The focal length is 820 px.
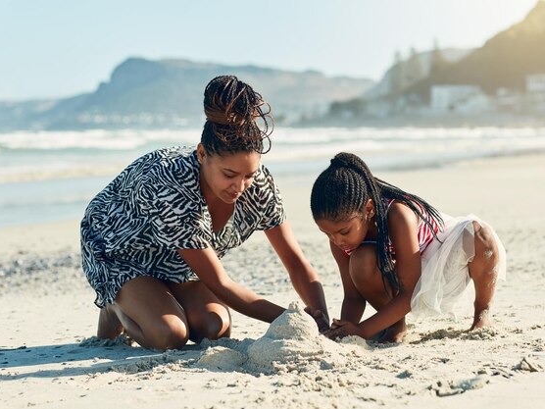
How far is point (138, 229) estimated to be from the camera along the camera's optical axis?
412 cm

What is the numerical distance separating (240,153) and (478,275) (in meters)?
1.41

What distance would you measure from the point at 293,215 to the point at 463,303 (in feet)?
20.3

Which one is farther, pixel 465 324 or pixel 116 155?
pixel 116 155

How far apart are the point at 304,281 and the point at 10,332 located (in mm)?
1860

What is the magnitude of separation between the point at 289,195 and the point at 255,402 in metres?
9.70

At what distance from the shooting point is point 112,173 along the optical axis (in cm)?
1823

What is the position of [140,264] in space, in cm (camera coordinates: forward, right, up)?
(428, -69, -31)

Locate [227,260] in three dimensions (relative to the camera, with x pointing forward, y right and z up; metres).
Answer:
(7.35, -0.40, -0.50)

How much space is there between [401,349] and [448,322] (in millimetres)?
835

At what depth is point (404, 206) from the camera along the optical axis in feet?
12.9

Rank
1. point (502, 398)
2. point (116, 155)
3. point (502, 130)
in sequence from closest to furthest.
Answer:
point (502, 398)
point (116, 155)
point (502, 130)

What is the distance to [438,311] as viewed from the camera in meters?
3.99

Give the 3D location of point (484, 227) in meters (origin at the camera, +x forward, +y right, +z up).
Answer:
(4.09, 1.06, -0.11)

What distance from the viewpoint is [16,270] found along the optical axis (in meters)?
7.37

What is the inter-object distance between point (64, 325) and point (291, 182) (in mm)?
10293

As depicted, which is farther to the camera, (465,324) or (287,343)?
(465,324)

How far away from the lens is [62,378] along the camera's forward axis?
11.7 feet

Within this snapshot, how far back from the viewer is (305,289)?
13.8 feet

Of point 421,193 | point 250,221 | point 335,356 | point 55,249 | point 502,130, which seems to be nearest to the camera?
point 335,356

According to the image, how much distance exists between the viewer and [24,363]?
13.0 ft

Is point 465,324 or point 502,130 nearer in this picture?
point 465,324

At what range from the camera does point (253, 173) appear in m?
3.69
